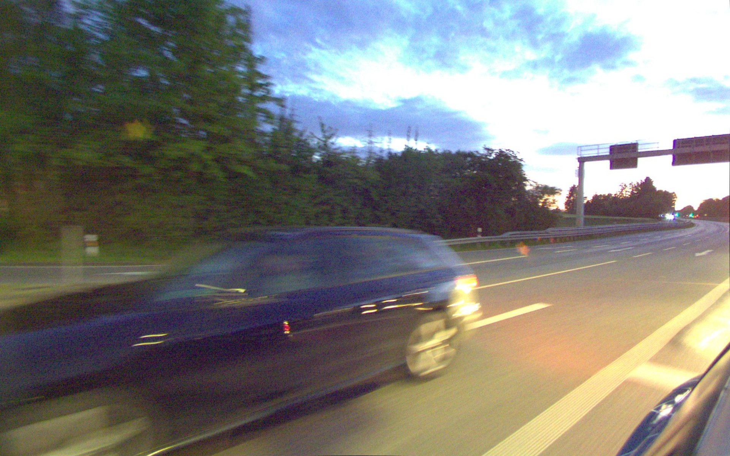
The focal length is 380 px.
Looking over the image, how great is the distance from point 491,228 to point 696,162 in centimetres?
1784

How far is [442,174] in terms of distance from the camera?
2588cm

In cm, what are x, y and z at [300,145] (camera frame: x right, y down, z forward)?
(-410, -516, 2597)

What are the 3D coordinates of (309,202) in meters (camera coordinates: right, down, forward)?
(-2.97, -1.19, 22.07)

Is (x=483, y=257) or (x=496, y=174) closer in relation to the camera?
(x=483, y=257)

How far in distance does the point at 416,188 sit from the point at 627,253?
12.6 meters

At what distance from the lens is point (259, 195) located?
751 inches

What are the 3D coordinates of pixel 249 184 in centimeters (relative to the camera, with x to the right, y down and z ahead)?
(-559, -192, 1908)

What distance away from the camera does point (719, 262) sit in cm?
1343

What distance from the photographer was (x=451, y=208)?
1070 inches

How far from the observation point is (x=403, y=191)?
25.9 meters

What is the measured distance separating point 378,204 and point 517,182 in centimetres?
1397

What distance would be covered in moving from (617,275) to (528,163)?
71.9ft

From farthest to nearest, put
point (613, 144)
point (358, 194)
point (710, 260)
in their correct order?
point (613, 144), point (358, 194), point (710, 260)

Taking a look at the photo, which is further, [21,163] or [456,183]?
[456,183]

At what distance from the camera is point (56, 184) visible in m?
18.1

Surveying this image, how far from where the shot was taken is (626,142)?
3474cm

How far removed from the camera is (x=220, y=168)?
64.9ft

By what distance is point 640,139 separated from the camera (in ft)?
109

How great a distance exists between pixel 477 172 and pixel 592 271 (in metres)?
19.0

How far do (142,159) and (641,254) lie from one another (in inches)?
979

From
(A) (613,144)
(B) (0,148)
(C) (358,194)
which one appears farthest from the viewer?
(A) (613,144)

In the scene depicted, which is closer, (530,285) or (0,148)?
(530,285)
